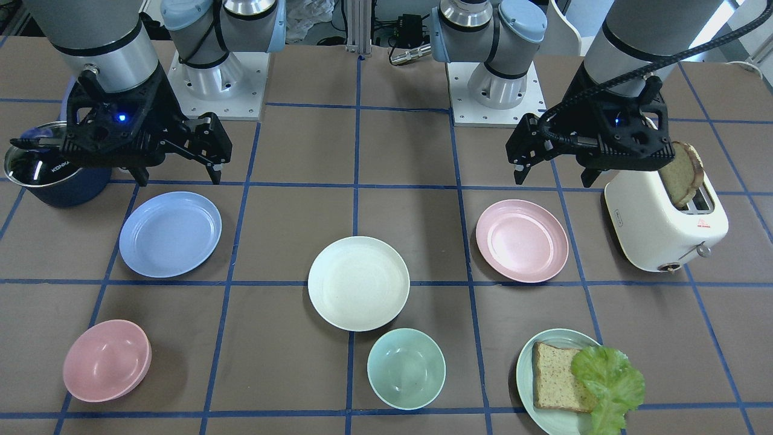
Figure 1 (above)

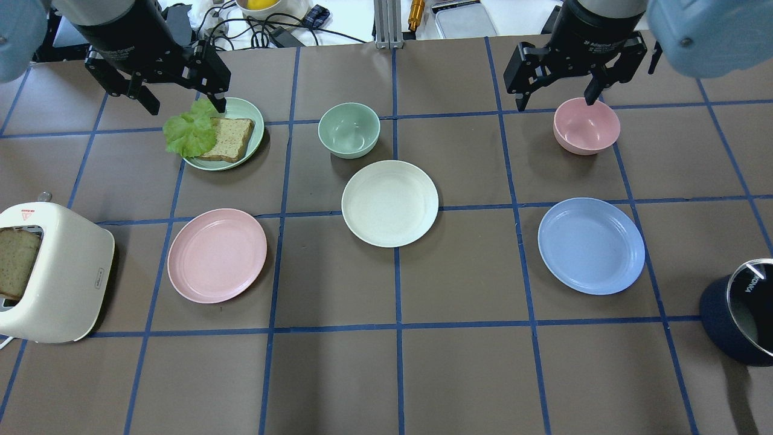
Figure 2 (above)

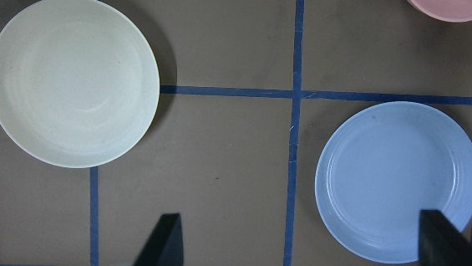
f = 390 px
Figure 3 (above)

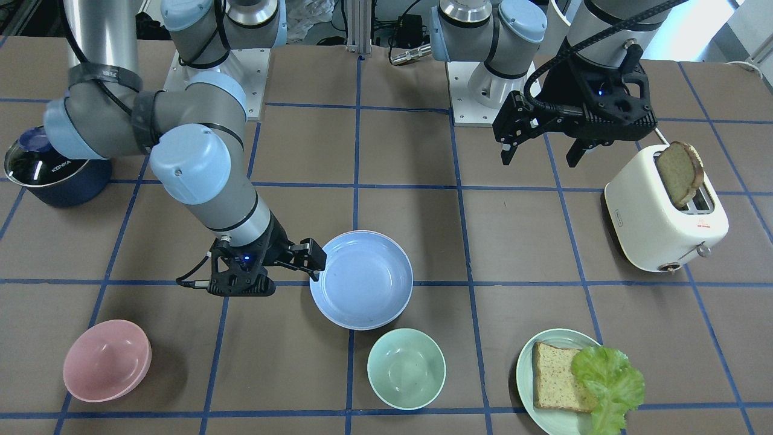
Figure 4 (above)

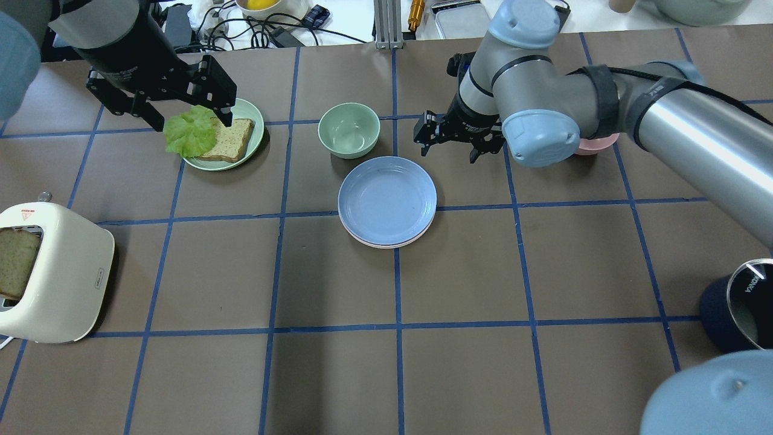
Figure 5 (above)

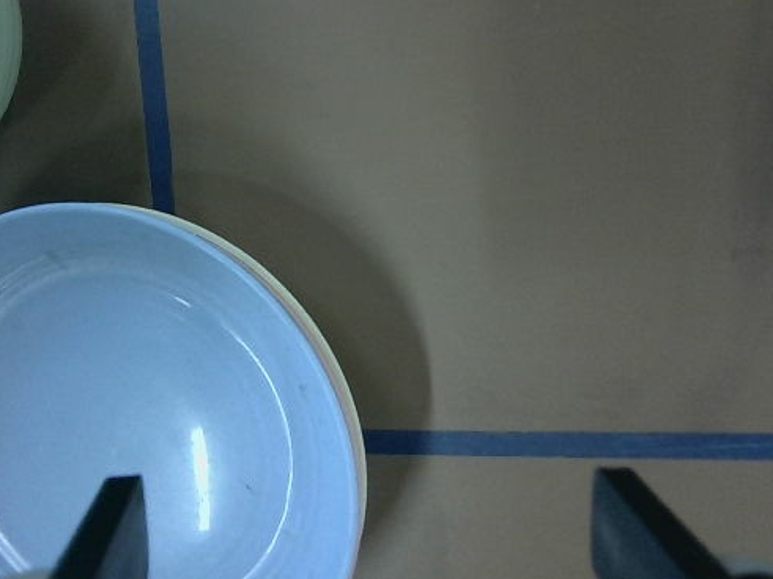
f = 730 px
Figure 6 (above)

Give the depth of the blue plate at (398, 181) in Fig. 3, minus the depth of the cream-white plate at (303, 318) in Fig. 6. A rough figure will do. 22 cm
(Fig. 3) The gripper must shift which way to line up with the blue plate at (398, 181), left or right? right
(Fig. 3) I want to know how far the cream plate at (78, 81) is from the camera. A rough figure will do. 47 cm
